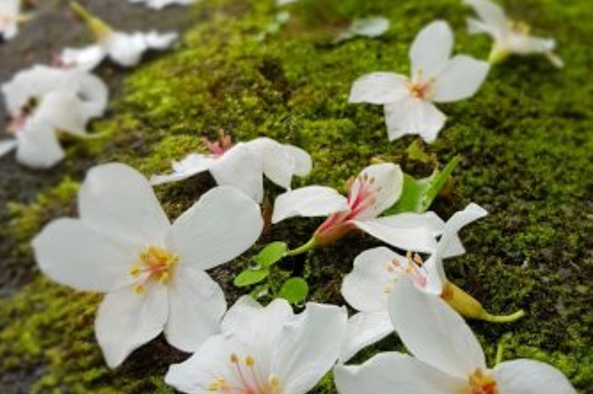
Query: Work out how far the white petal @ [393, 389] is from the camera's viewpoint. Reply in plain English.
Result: It's about 19.7 centimetres away.
